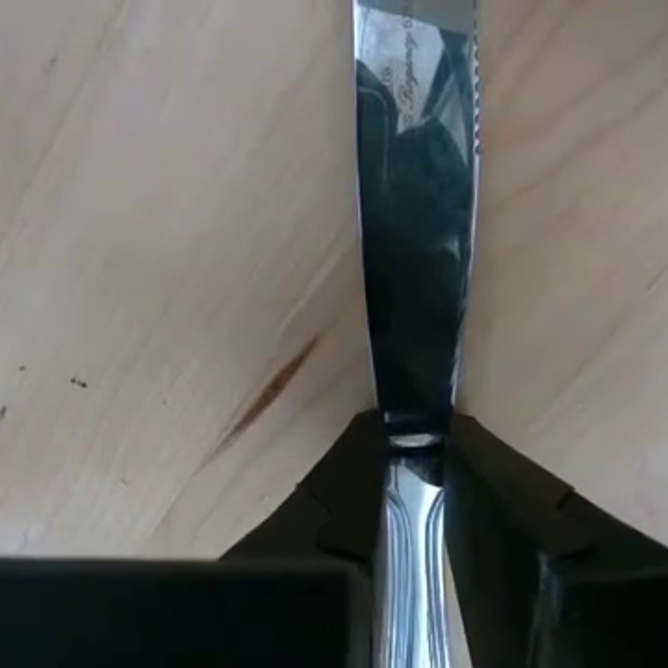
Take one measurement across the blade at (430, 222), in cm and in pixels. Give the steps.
Actual size ≈ 1.6 cm
Endpoints: (361, 224), (474, 221)
Apparent size = √((474 - 361)² + (224 - 221)²) = 113 px
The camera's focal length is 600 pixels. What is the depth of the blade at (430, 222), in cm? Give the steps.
Depth = focal length · actual size / apparent size = 600 · 1.6 / 113 = 8.5 cm
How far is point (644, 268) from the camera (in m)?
0.092
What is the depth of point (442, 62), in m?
0.081
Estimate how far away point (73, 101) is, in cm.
8.6
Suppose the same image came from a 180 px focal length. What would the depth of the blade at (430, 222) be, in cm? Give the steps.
Depth = focal length · actual size / apparent size = 180 · 1.6 / 113 = 2.5 cm
